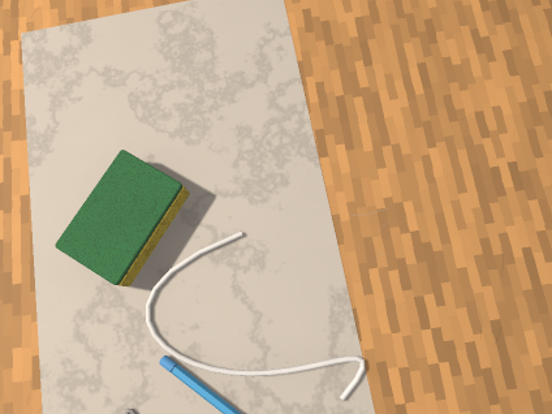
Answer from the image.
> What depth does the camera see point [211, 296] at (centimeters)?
37.5cm
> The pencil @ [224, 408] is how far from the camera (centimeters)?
34.7cm
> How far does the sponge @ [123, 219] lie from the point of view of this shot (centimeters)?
36.4cm
